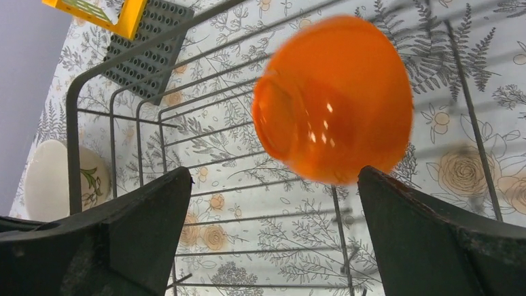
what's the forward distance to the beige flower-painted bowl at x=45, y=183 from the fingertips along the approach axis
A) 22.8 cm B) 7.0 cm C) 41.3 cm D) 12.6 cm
D) 12.6 cm
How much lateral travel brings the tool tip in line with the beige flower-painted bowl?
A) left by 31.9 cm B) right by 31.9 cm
A) left by 31.9 cm
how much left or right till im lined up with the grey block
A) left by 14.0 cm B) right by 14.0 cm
A) left by 14.0 cm
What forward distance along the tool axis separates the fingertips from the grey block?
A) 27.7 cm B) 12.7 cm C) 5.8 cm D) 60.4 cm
A) 27.7 cm
